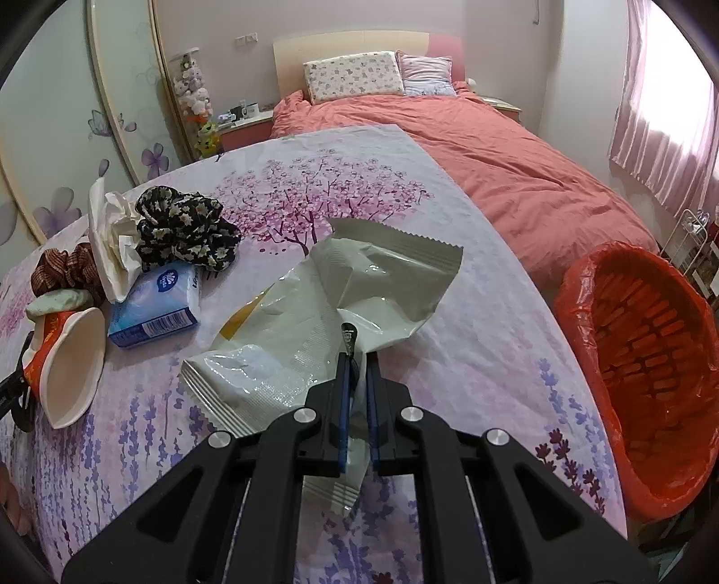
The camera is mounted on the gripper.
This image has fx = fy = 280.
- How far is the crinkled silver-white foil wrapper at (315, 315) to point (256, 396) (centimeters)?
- 5.0 cm
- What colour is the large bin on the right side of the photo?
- The bin is orange-red.
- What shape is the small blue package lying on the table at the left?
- It is a rectangular box.
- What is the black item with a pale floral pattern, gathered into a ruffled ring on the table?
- It is a fabric hair scrunchie.
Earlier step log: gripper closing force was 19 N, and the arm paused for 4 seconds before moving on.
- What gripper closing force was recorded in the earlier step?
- The recorded gripper closing force was 19 N.
